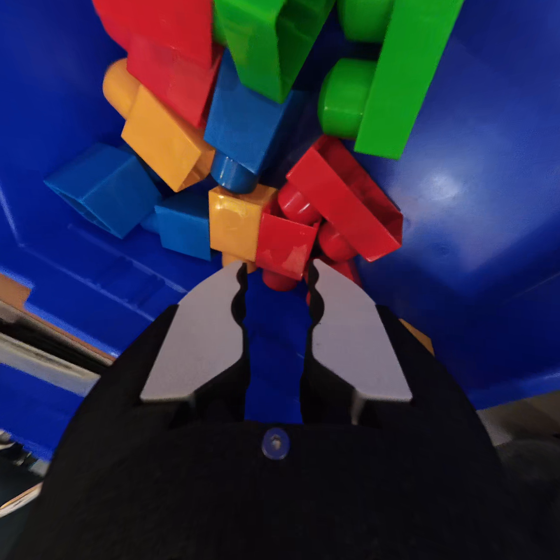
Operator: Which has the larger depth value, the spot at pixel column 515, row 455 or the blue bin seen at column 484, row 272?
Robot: spot at pixel column 515, row 455
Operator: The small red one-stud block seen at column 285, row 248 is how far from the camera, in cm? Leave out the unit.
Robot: 13.5
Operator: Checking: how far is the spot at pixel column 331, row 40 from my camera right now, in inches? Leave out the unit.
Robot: 4.1
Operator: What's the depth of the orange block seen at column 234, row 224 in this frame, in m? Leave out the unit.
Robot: 0.136
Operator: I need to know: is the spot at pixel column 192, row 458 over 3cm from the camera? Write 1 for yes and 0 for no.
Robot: 1
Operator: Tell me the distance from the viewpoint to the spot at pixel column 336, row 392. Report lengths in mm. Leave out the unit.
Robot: 67
